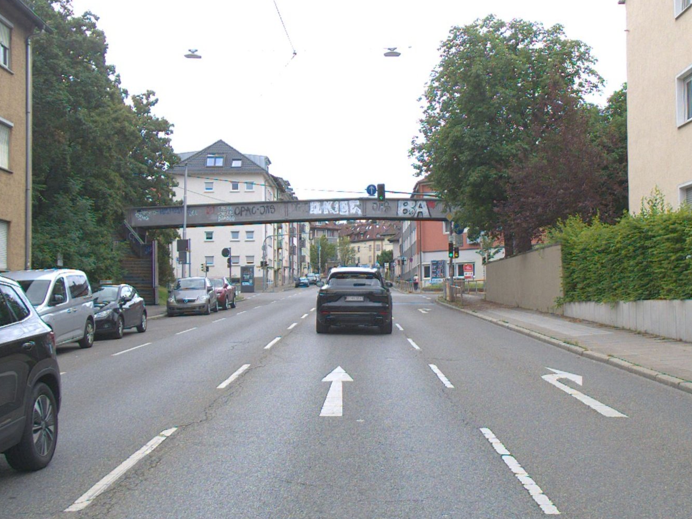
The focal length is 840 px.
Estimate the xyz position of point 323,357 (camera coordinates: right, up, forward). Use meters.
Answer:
(-0.41, -1.72, 15.50)

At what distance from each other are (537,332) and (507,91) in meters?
15.9

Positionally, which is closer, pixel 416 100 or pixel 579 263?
pixel 579 263

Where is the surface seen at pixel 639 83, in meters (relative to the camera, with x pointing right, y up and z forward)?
(9.27, 5.30, 26.42)

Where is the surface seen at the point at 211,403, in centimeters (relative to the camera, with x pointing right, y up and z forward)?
(-161, -165, 1019)

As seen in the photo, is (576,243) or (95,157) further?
(95,157)

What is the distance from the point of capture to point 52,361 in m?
7.00

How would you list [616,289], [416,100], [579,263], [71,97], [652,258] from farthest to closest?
[416,100] > [71,97] > [579,263] > [616,289] > [652,258]

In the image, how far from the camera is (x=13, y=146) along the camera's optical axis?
25933 mm

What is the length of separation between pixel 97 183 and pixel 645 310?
88.9 ft

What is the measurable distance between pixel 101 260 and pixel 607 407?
3024 centimetres

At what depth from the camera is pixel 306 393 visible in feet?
36.3

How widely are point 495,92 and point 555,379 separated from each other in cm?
2531

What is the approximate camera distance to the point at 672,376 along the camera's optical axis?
12.0m

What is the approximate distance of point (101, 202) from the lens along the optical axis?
3896 cm

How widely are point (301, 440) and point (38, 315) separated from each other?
101 inches

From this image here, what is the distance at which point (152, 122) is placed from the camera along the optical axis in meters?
61.4

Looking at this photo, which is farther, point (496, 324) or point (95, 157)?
point (95, 157)

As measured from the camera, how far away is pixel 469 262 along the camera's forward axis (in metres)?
76.1

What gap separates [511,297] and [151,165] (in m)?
33.3

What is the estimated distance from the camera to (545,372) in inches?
517

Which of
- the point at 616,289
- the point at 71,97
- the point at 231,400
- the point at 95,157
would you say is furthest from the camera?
the point at 95,157

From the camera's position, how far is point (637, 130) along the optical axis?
26.5 meters
